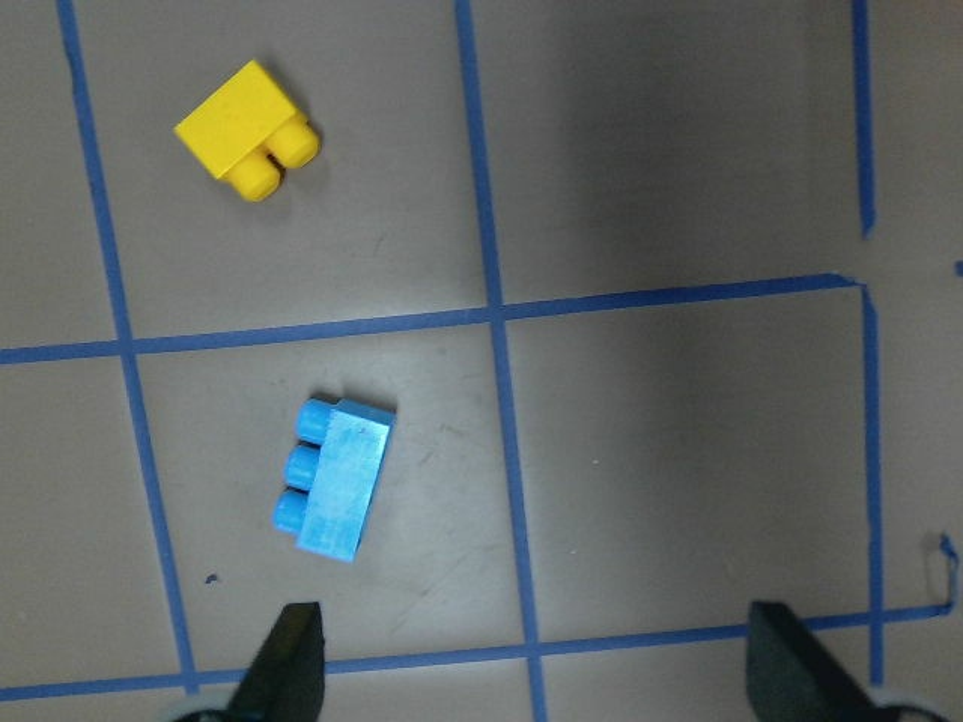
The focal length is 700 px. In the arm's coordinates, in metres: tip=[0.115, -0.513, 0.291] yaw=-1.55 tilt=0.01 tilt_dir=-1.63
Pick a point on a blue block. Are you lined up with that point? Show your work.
Blue block: pixel (333, 470)
Going straight down, the gripper lands at: (501, 399)
Offset right in the picture: about -0.106 m
Offset up in the picture: about -0.037 m
Picture right, in the arm's axes = (cos(yaw), sin(yaw)) = (cos(-1.55), sin(-1.55)) = (0.021, -1.000)
Picture up, in the arm's axes = (-sin(yaw), cos(yaw)) = (1.000, 0.021)
Move = offset right * picture right + offset up * picture up = -0.106 * (0.021, -1.000) + (-0.037) * (1.000, 0.021) = (-0.039, 0.105) m
Goal = tip + move = (0.115, -0.513) + (-0.039, 0.105) = (0.076, -0.408) m
Distance to move = sqrt((-0.039)^2 + 0.105^2) = 0.112 m
Lined up (within 0.02 m)? 0.112 >= 0.02, so no
